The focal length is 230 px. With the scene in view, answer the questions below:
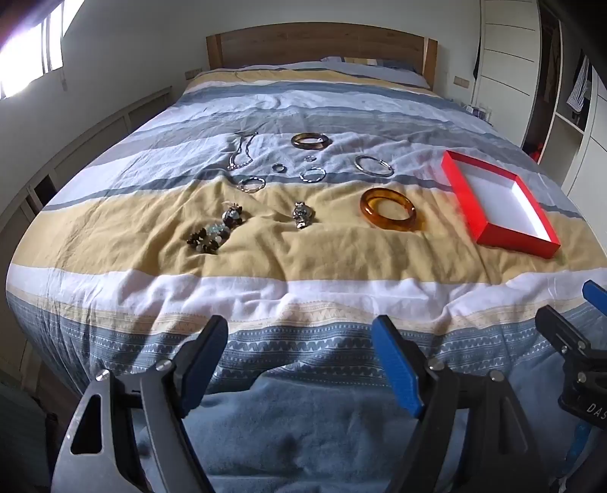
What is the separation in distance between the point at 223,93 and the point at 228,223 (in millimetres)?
1120

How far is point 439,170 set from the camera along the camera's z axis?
1.203 ft

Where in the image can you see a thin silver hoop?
[313,175]

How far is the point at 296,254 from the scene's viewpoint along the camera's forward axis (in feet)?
0.749

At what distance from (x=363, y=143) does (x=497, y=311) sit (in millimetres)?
391

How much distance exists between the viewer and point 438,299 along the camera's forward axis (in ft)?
0.660

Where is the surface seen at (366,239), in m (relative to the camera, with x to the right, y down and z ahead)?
(0.068, -0.016, 0.235)

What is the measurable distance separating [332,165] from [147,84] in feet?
6.451

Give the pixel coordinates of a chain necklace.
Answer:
[241, 152]

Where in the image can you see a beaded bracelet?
(216, 231)

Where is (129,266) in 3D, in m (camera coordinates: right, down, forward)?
(-0.203, 0.014, 0.223)

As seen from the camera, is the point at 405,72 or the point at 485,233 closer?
the point at 485,233

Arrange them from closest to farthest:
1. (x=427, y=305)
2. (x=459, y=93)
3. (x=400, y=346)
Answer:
(x=400, y=346), (x=427, y=305), (x=459, y=93)

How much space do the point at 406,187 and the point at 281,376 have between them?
0.310m

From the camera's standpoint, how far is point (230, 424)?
10.5cm

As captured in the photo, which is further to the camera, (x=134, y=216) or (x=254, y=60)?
(x=254, y=60)

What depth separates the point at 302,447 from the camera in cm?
10.1

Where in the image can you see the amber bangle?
(389, 209)

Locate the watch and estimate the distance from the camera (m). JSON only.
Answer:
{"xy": [302, 214], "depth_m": 0.280}

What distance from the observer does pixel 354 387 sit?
0.473 ft

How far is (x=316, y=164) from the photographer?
1.186 feet

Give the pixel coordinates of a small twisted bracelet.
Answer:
(251, 185)

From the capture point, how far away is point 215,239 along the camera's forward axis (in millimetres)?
258
